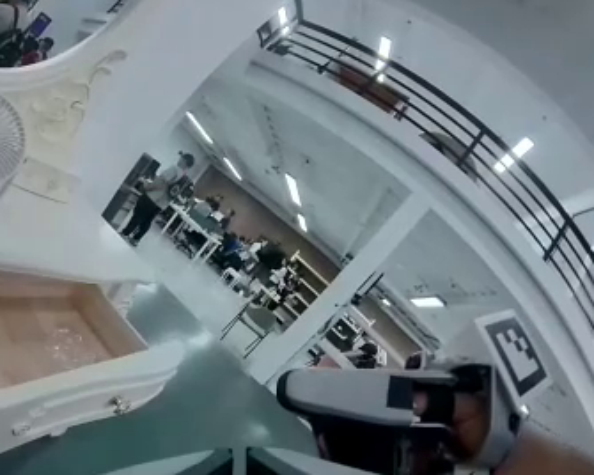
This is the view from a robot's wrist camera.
The surface at (389, 224) is less than 100 centimeters from camera, true? (Y/N)
N

Say whether the surface at (332, 84) is located less than 200 centimeters from the camera that shot this. (Y/N)
N

How far back from the surface at (2, 245) is the surface at (80, 229) along the optical axis in cm? Tell me briefly.
23.6 centimeters.

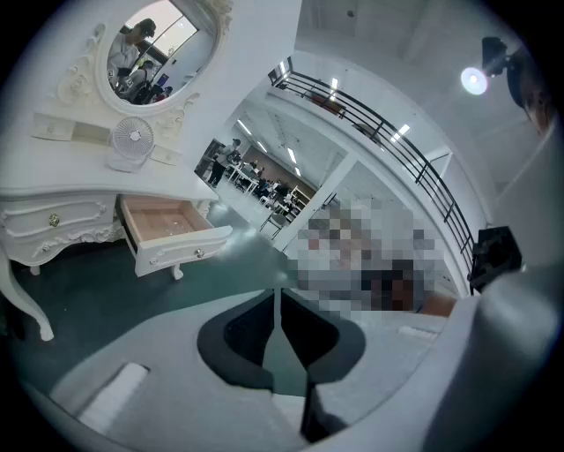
The surface at (273, 184) is less than 200 centimeters from camera, true? (Y/N)
N

Say whether the surface at (176, 189) is located less than 80 centimeters from the camera that shot this. (Y/N)
Y

How far back from the surface at (341, 121) is the surface at (271, 178) along the optical axis in cm? Tell me briefly.
298.2 centimeters.

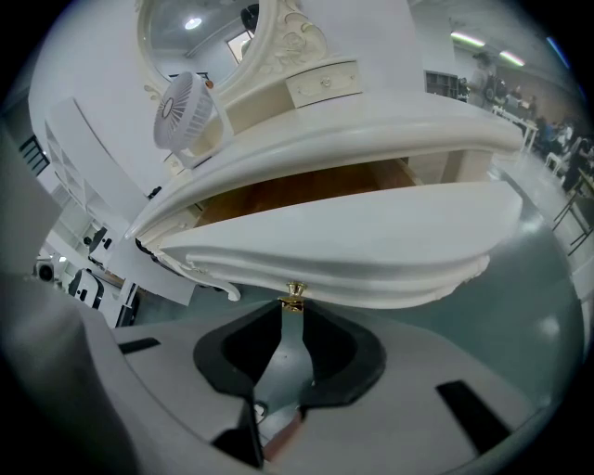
The surface at (210, 121) is less than 38 centimeters from camera, true? (Y/N)
Y

Say whether the surface at (269, 114) is located less than 20 centimeters from the camera that shot this. (Y/N)
N

How far back from the surface at (223, 124) is the surface at (275, 110) along the optical axis in cm? Tell me briefly.
10.4 centimeters.

